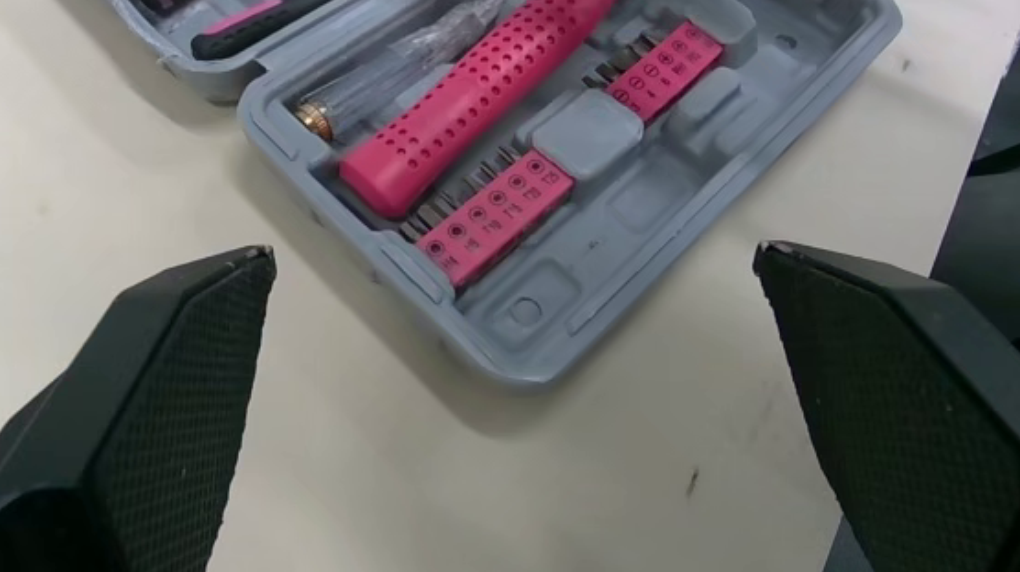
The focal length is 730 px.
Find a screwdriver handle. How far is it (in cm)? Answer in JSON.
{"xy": [397, 164], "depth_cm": 19.4}
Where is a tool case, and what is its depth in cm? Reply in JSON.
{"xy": [797, 26], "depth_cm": 25.1}
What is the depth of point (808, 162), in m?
0.227
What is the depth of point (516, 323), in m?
0.187
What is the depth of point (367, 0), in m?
0.236
